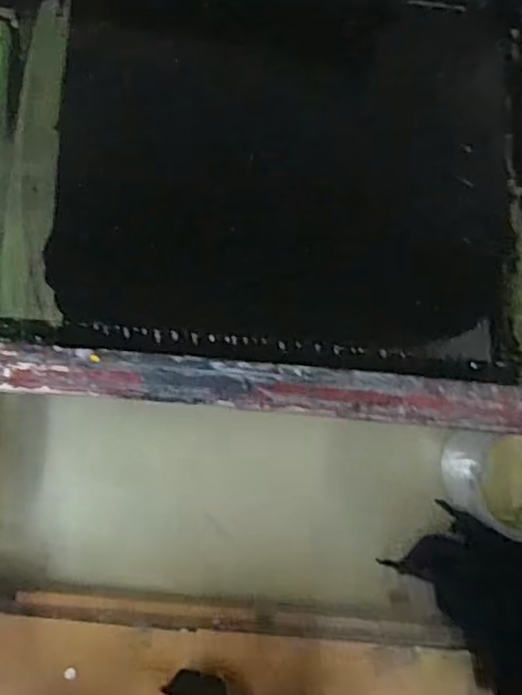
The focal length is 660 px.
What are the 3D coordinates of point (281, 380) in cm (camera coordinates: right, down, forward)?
(0.9, 2.0, 43.0)

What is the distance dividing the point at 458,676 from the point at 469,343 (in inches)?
10.69

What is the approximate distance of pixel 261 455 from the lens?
1.934ft

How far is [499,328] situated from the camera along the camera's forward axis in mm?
510

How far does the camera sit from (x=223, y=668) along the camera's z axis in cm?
52.6

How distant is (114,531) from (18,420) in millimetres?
126

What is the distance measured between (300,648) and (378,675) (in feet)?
0.226

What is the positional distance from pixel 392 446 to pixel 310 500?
0.083 metres

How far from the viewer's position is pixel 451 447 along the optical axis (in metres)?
0.560

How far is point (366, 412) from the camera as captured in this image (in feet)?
1.450

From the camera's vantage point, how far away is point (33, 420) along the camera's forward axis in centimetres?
52.6

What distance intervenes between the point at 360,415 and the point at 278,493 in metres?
0.176

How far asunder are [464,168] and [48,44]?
1.070 feet

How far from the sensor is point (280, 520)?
23.10 inches

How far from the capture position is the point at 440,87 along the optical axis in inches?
20.85

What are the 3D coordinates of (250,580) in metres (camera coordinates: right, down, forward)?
(-0.015, 0.195, 0.581)

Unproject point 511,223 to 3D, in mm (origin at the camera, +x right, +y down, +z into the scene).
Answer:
(179, -94, 523)

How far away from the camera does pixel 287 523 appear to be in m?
0.587
